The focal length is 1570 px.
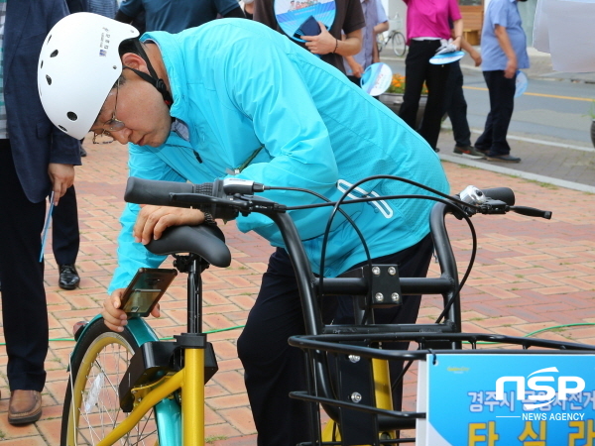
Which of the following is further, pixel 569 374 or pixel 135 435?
pixel 135 435

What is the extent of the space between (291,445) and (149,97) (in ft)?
4.04

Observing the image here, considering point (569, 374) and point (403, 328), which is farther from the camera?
point (403, 328)

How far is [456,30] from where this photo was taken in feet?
53.2

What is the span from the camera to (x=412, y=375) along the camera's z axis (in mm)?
7404

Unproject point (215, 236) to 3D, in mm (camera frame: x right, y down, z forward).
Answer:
(-177, 29, 3412)

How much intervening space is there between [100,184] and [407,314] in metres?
10.5

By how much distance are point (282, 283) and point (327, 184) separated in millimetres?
1060

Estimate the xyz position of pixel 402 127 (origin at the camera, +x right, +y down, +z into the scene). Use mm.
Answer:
(301, -275, 4525)

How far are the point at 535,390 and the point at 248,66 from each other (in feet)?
5.30

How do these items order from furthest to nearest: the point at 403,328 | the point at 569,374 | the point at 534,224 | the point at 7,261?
the point at 534,224 > the point at 7,261 > the point at 403,328 > the point at 569,374

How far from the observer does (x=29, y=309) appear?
253 inches

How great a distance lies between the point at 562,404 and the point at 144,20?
10.7 meters

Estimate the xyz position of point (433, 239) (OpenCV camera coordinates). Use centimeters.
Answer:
(31, 4, 356)

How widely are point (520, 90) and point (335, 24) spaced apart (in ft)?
18.8

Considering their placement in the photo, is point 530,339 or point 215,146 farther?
point 215,146

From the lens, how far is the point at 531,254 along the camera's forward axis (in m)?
11.1

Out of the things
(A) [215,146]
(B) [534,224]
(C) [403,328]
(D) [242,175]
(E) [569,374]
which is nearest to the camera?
(E) [569,374]

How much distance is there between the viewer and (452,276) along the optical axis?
3340mm

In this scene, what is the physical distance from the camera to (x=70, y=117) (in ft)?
13.0

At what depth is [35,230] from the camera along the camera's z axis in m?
6.35

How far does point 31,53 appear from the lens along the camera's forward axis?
6.02 m

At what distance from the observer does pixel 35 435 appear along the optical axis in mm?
6284
